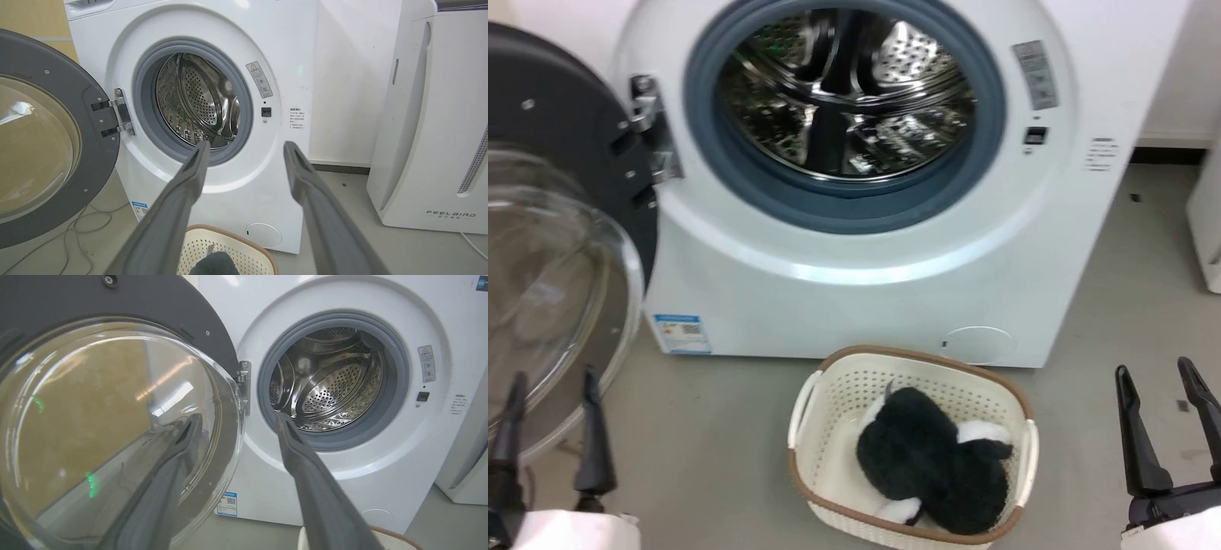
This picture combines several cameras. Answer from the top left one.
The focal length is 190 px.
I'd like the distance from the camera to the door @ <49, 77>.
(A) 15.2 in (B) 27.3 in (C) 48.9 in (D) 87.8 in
A
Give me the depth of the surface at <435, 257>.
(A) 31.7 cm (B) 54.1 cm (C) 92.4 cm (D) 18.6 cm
B
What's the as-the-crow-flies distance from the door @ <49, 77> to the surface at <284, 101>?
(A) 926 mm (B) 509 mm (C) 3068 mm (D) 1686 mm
B
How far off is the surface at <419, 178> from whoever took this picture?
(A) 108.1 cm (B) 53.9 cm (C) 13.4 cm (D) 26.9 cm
B
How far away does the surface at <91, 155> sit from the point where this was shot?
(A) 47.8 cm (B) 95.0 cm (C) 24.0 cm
A
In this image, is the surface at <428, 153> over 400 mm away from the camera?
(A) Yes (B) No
A
